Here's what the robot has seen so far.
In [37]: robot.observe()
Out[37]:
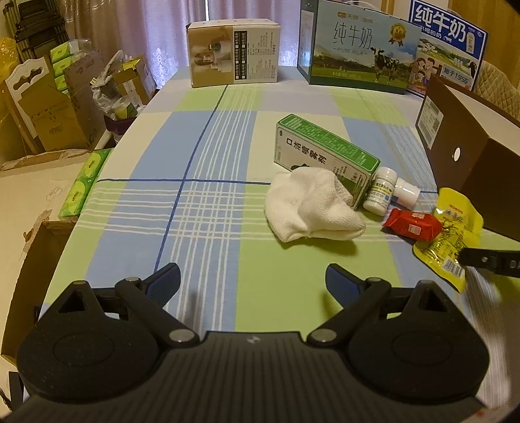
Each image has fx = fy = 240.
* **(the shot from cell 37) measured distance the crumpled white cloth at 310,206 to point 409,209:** 147 millimeters
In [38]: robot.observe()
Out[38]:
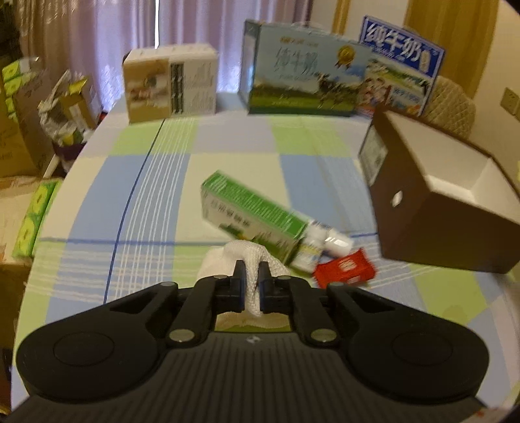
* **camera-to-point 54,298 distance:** 185 millimeters
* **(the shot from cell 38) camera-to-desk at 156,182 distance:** 324 millimeters
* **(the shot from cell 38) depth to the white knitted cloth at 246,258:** 134 millimeters
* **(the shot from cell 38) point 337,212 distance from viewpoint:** 327 millimeters
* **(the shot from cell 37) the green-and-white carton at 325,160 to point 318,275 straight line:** 113 millimeters
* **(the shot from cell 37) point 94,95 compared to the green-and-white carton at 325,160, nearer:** the green-and-white carton at 325,160
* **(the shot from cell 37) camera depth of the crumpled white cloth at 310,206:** 186 millimeters
